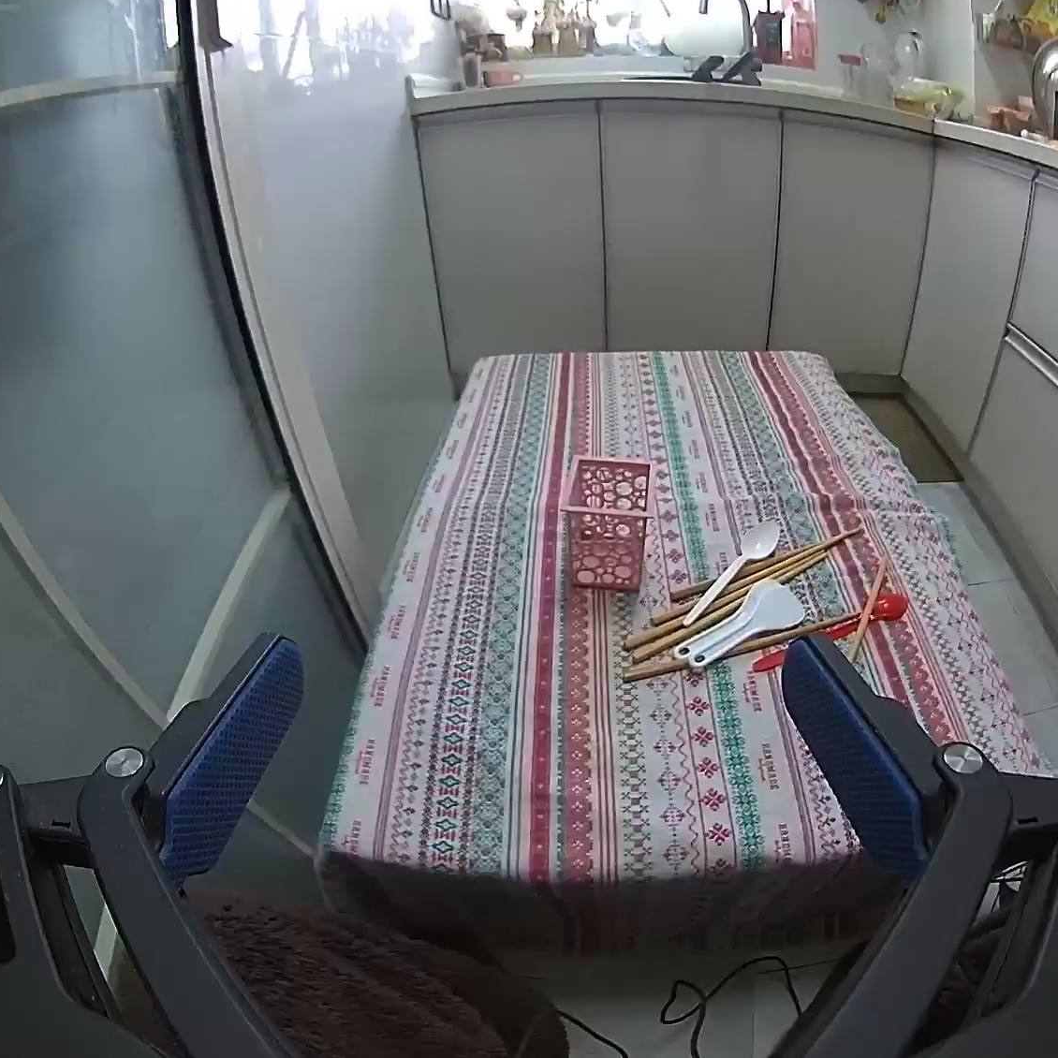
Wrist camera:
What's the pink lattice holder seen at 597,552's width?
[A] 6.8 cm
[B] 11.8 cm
A
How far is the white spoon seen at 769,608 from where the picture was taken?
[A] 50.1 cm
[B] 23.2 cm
A
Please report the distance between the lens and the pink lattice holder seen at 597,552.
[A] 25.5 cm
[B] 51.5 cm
B
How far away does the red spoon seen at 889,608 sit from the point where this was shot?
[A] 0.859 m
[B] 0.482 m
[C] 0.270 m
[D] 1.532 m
B
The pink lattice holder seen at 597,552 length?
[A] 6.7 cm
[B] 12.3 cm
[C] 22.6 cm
B
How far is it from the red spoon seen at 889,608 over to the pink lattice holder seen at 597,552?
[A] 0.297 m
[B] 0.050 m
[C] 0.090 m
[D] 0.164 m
A
